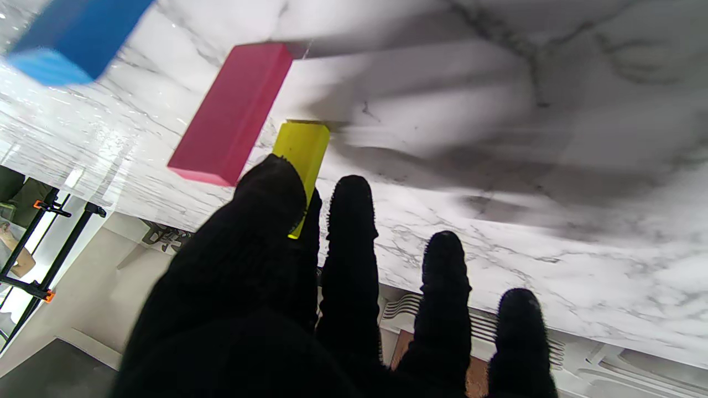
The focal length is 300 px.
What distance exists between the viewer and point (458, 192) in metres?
0.133

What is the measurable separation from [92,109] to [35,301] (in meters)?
0.873

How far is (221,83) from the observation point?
0.085m

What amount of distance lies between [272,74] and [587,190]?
10.9 cm

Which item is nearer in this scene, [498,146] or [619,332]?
[498,146]

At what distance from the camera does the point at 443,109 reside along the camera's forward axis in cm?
8.9

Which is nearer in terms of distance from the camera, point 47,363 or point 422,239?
point 422,239

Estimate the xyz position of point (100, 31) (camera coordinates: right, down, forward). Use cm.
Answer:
(-3.8, -2.7, 4.5)

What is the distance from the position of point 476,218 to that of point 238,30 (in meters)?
0.129

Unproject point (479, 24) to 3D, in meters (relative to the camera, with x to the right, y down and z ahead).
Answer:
(0.027, -0.039, 0.063)

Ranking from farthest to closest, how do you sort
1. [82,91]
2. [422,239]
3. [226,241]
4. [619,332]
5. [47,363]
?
[47,363] → [619,332] → [422,239] → [82,91] → [226,241]

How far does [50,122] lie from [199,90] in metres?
0.202

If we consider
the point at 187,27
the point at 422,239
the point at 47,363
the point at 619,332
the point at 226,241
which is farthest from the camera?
the point at 47,363

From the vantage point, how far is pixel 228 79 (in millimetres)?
84

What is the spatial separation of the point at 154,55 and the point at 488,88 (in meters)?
0.113

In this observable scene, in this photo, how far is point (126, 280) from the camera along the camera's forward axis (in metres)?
0.787

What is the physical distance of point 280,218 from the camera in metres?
0.074

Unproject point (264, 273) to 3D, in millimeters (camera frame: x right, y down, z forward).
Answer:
(-18, 14, 66)

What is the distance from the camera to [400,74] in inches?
3.22

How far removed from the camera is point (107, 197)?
0.547 m

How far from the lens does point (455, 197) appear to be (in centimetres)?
13.8

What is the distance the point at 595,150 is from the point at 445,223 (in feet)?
0.301

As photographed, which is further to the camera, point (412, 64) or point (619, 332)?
point (619, 332)
